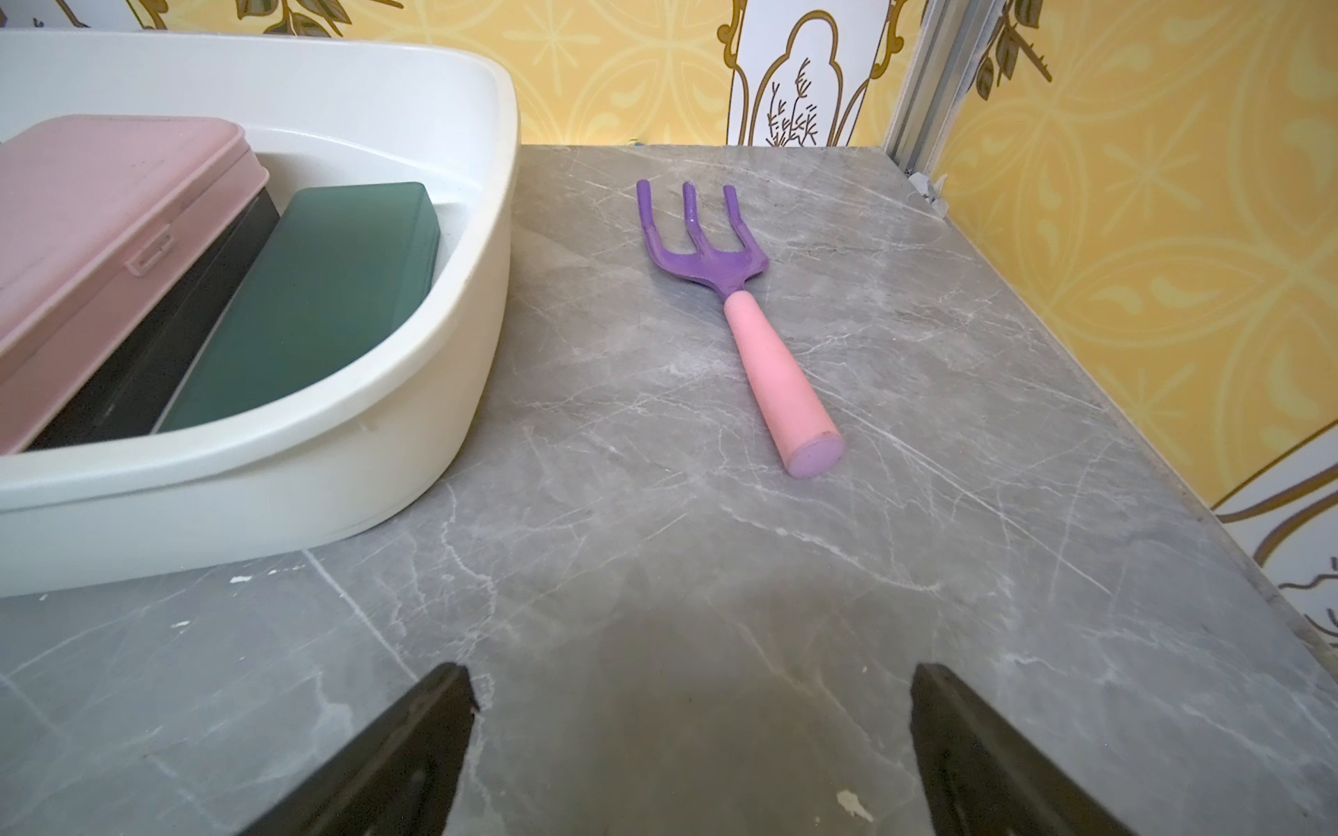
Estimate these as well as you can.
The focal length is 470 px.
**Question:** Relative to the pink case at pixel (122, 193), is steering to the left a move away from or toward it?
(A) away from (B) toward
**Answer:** (B) toward

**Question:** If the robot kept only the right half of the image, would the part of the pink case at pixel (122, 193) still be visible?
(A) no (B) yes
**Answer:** (A) no

